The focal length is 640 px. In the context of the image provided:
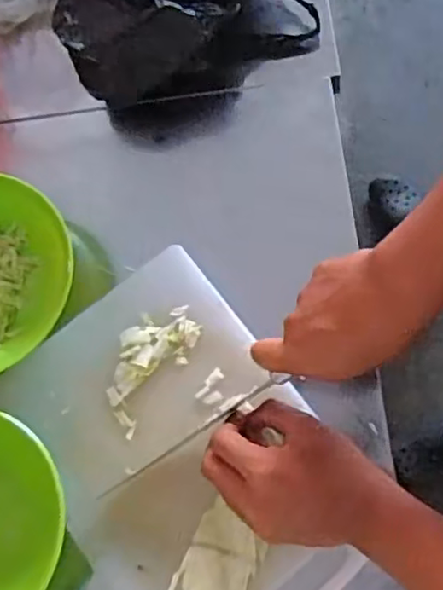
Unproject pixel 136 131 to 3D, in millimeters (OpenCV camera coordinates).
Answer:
(-77, -154, 612)

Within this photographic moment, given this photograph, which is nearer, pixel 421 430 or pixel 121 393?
pixel 121 393

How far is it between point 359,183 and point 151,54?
2.860 feet

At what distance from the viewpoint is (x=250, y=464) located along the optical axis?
0.46 metres

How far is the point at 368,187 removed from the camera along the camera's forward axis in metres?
1.35

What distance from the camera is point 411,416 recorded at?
4.125 ft

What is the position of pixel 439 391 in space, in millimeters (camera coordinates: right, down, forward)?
(435, 193, 1249)

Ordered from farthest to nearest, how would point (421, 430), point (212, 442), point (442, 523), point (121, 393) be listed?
point (421, 430) → point (121, 393) → point (212, 442) → point (442, 523)

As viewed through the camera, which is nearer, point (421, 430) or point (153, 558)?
point (153, 558)

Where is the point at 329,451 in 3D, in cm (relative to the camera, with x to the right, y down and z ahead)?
(8.1, 11.5, 47.6)

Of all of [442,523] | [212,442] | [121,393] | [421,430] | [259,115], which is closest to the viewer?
[442,523]

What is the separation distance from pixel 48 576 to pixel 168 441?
128 millimetres

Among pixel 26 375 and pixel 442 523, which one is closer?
pixel 442 523

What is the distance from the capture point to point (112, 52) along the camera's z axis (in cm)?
55.5

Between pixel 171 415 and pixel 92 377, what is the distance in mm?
75

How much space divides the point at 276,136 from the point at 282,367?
0.27 metres

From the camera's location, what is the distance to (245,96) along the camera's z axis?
0.61 metres

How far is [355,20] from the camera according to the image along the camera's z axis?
142.0cm

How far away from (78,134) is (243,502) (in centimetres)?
36.1

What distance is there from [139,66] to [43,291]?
0.21m

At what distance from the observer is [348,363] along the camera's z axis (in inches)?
17.28

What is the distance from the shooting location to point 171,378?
0.56 metres

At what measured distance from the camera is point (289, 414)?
50.3 cm
